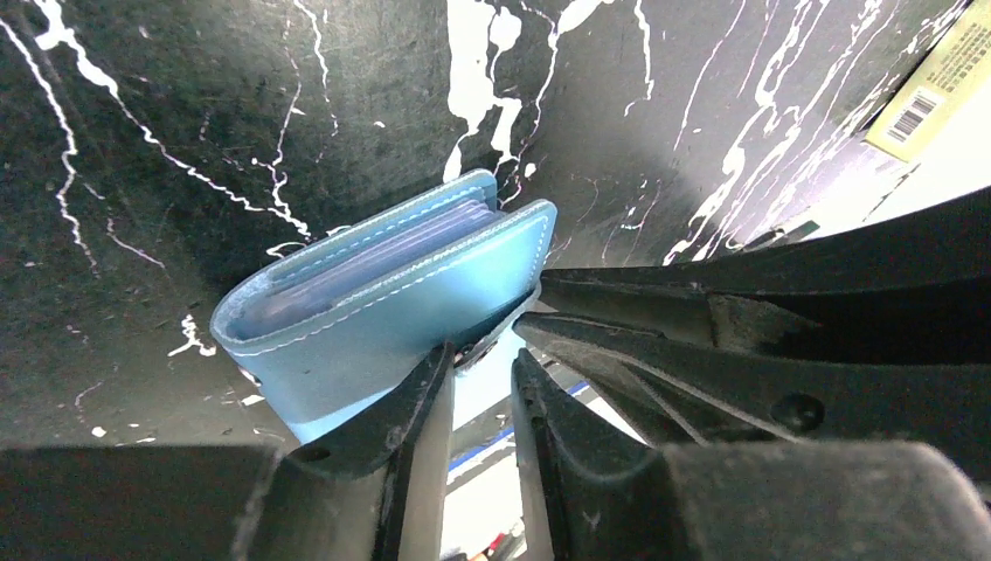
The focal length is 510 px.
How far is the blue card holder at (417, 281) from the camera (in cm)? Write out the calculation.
True span ≈ 7.8 cm
Edges: (249, 372), (552, 227)
Apparent span = sqrt((552 - 249)^2 + (372 - 227)^2) = 336 px
Depth = focal length * true span / apparent span = 510 * 7.8 / 336 = 11.8 cm
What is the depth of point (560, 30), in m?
0.108
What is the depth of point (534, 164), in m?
0.137
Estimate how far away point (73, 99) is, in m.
0.066
